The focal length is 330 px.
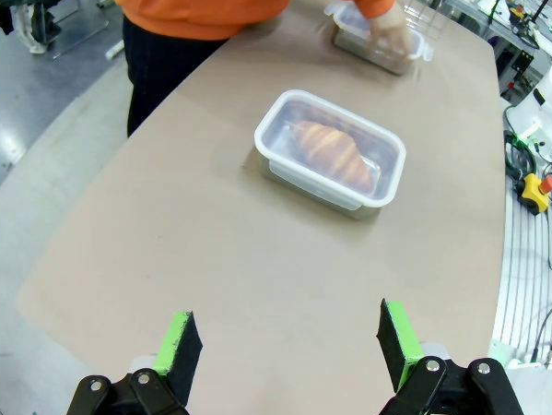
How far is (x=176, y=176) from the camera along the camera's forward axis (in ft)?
1.410

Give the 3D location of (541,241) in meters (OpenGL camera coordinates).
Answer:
(0.679, -0.075, -0.659)

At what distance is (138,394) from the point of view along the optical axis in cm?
8.4

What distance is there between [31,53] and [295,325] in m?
2.406

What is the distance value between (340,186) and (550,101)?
770mm

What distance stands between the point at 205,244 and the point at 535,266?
0.749 meters

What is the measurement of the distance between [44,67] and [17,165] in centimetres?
76.1

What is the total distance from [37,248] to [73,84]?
3.176 feet

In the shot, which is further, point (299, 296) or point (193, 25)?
point (193, 25)

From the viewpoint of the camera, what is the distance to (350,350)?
355 millimetres

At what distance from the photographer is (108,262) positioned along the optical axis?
1.183 ft

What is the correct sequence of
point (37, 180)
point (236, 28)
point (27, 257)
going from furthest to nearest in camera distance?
point (37, 180), point (27, 257), point (236, 28)

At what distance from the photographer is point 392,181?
0.427 metres

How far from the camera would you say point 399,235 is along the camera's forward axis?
43.9 cm

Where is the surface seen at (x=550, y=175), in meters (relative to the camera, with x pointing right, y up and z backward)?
(0.827, 0.113, -0.762)

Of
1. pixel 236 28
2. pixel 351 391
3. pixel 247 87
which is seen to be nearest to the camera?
pixel 351 391

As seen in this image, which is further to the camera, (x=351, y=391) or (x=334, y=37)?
(x=334, y=37)

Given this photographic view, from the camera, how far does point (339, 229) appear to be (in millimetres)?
429

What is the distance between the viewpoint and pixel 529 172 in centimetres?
73.7

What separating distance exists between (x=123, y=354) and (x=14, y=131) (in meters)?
1.719

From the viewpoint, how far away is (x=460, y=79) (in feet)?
2.212

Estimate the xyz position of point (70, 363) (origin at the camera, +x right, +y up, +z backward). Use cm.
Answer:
(-76.0, -55.4, -96.0)

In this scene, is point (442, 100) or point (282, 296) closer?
point (282, 296)
